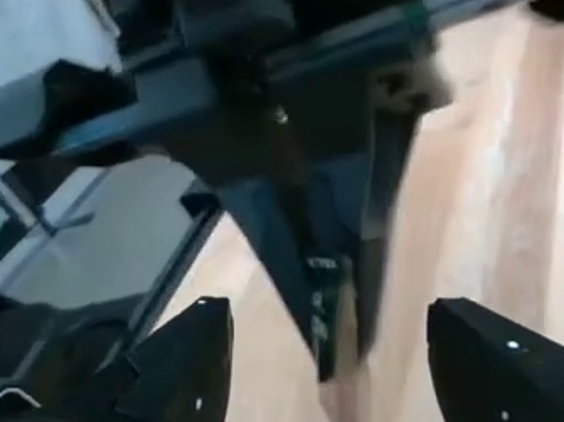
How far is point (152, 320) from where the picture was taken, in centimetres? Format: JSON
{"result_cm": 28.8}

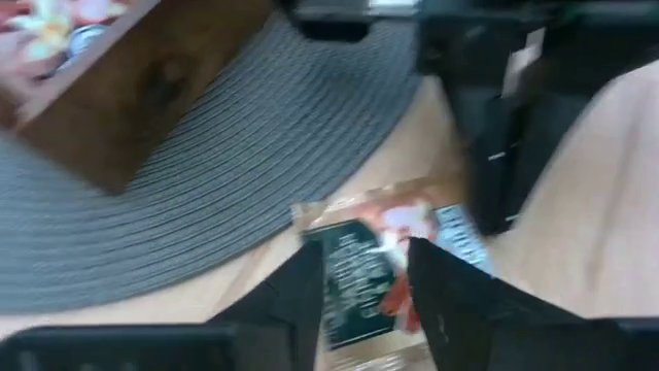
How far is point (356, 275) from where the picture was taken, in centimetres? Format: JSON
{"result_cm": 12.7}

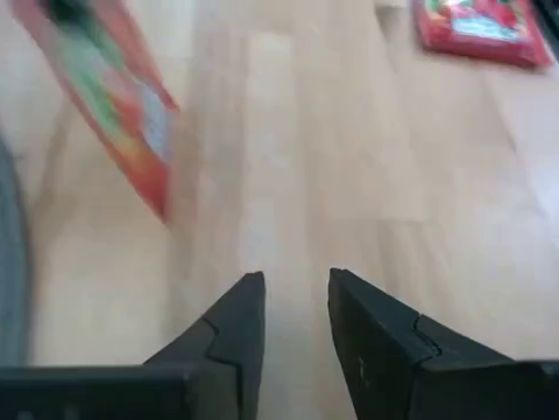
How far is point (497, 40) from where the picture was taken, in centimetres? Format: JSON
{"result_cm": 19.2}

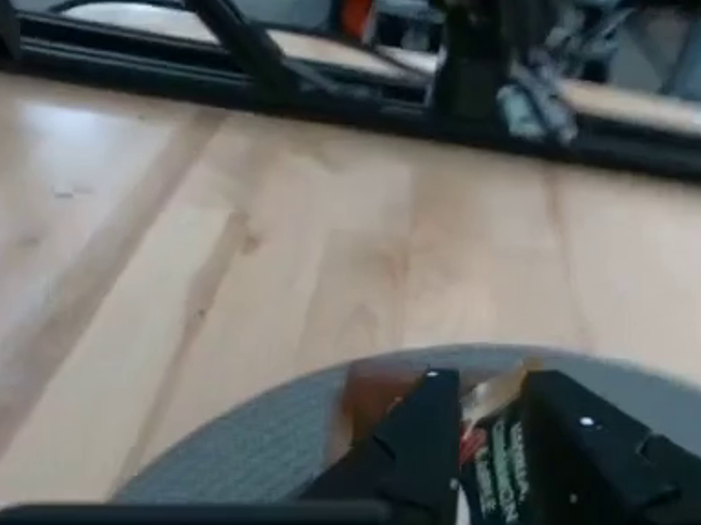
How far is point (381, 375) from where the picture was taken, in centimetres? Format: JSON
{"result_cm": 18.4}

